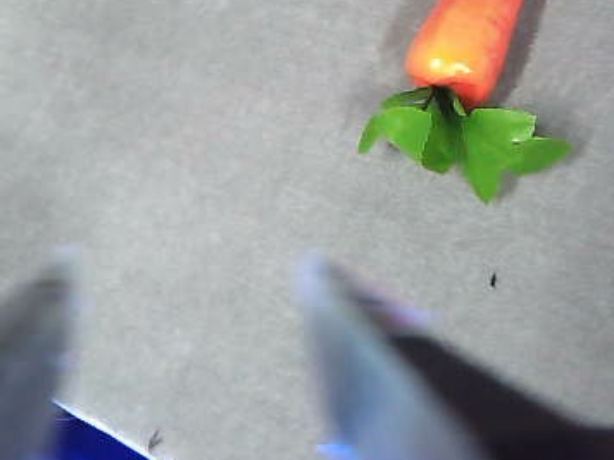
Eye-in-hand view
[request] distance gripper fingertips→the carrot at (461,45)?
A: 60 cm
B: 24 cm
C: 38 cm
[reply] B
